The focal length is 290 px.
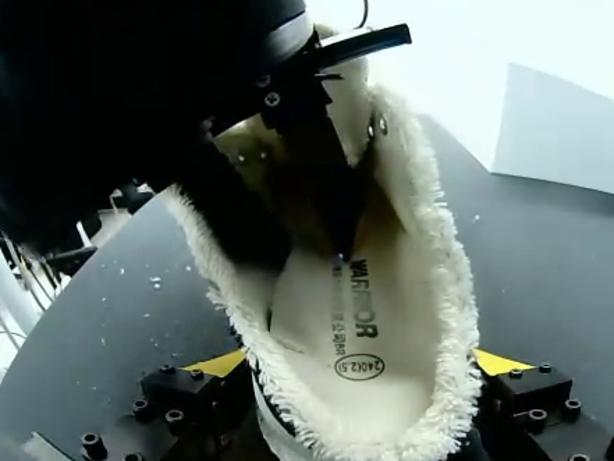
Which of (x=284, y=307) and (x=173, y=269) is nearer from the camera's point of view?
(x=284, y=307)

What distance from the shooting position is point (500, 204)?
0.762 feet

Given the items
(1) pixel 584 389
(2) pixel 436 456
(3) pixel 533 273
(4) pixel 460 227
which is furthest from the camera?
(4) pixel 460 227

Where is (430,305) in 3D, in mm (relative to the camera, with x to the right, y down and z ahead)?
(39, 24, 85)

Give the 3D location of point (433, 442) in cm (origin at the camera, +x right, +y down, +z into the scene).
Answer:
(3.0, 5.4, 5.6)

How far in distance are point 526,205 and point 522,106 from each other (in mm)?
125

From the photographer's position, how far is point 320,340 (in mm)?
107

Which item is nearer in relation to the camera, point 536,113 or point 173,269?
point 173,269

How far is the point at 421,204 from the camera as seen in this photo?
0.092m

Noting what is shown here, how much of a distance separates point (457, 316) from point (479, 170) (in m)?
0.296

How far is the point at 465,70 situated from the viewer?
35.5 cm

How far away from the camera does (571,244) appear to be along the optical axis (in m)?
0.170

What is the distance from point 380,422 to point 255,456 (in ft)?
0.173

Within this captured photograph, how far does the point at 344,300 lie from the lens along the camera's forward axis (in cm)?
12.0

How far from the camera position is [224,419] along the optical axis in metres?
0.077

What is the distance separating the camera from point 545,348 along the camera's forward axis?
0.103m

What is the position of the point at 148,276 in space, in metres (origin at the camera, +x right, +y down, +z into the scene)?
(-0.111, 0.029, 0.181)

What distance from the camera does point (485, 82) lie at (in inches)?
11.51

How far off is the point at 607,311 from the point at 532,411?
0.478 ft

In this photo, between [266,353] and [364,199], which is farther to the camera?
[364,199]

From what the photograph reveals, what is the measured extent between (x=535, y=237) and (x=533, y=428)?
0.635ft

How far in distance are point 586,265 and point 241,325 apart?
0.783 ft

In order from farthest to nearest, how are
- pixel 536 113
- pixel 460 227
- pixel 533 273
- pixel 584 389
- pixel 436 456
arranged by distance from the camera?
pixel 536 113, pixel 460 227, pixel 533 273, pixel 584 389, pixel 436 456
